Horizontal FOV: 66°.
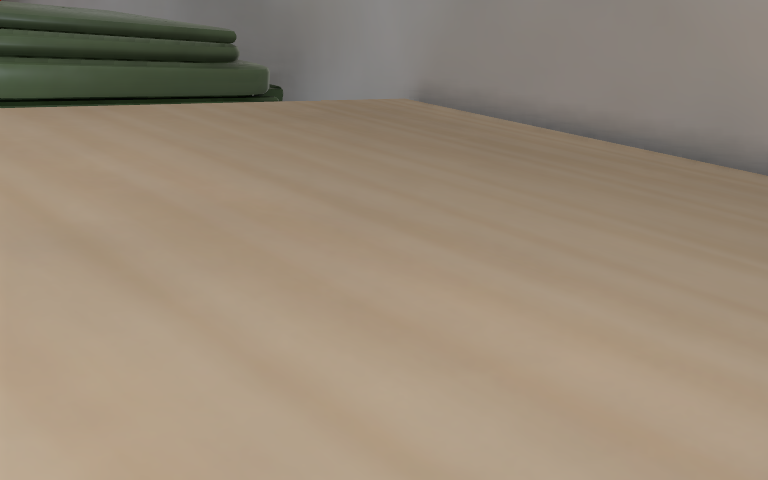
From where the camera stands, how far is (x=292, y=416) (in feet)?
0.54

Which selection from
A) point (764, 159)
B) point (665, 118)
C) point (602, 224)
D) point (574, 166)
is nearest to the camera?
point (602, 224)

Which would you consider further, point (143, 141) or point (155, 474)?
point (143, 141)

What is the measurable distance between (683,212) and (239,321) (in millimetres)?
346

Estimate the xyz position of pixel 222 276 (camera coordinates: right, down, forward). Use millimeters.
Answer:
(-67, 15, 244)

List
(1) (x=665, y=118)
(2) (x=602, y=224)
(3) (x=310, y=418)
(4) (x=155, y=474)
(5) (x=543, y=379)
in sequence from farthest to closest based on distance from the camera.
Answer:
1. (1) (x=665, y=118)
2. (2) (x=602, y=224)
3. (5) (x=543, y=379)
4. (3) (x=310, y=418)
5. (4) (x=155, y=474)

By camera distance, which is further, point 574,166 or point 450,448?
point 574,166

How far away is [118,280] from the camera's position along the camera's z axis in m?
0.23

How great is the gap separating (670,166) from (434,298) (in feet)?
1.48

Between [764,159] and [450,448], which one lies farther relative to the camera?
[764,159]

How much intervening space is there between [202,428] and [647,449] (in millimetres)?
123

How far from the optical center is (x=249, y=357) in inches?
7.46

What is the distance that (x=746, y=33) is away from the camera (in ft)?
2.00

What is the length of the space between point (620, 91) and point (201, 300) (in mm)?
630

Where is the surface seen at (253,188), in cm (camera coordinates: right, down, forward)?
(-8.1, -3.2, 36.8)

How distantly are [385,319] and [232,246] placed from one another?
0.09m

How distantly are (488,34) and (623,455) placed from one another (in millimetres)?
736

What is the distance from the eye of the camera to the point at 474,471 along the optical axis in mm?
151

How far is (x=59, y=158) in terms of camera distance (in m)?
0.39

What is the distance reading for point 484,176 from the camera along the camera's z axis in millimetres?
466

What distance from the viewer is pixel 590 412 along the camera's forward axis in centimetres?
18.1

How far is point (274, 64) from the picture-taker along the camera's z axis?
1.13 metres

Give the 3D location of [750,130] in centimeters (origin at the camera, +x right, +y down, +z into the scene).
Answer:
(38.7, -11.6, 62.4)
